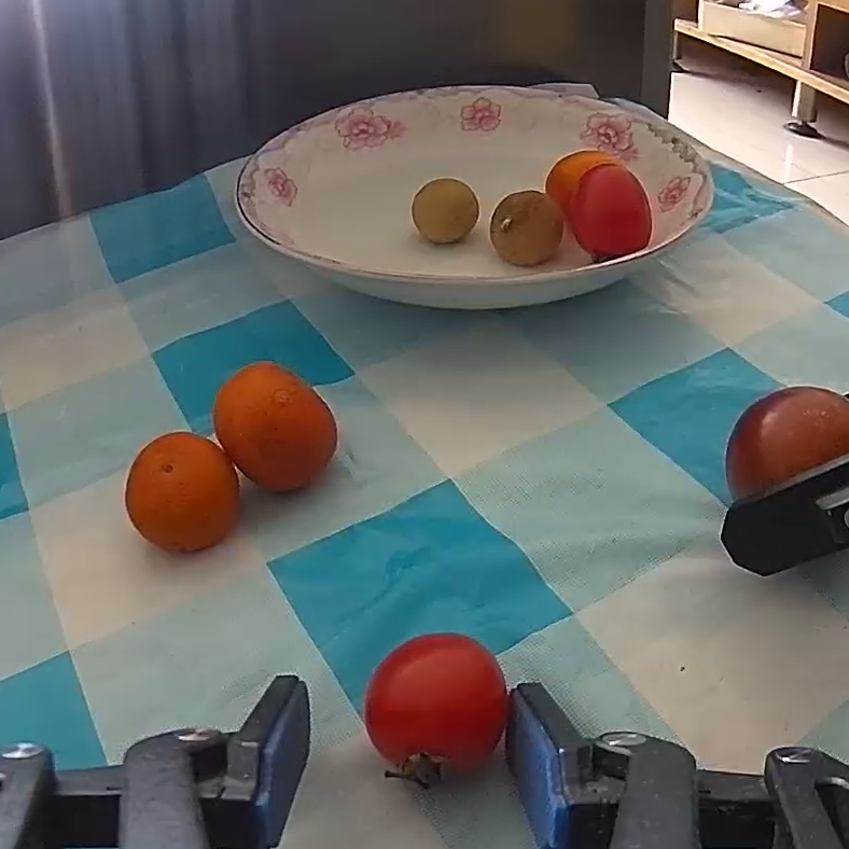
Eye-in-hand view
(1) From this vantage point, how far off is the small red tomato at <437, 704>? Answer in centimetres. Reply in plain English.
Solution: About 13.9 cm from the camera.
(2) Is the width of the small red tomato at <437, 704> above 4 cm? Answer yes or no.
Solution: no
